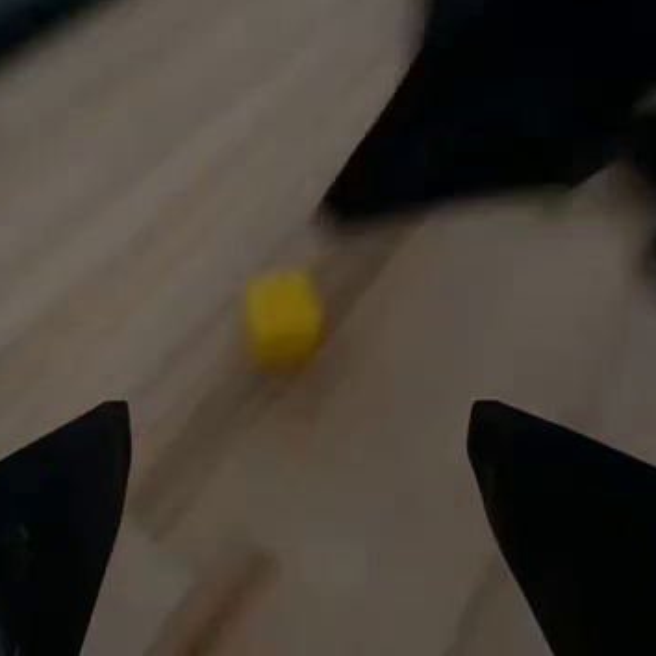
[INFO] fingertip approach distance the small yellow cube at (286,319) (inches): 6.0
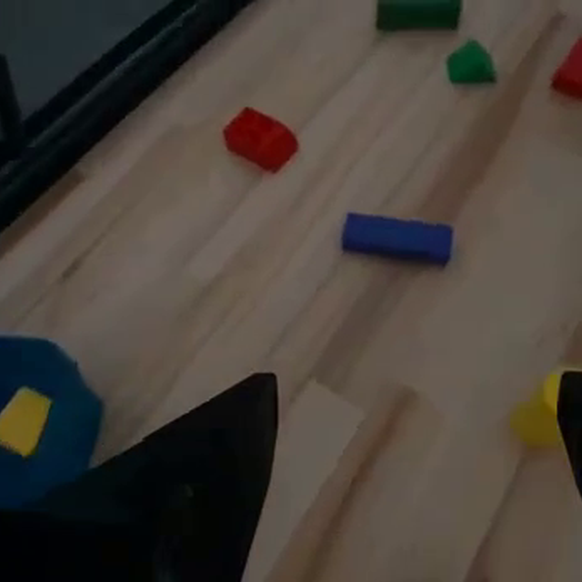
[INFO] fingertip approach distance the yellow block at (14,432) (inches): 5.5
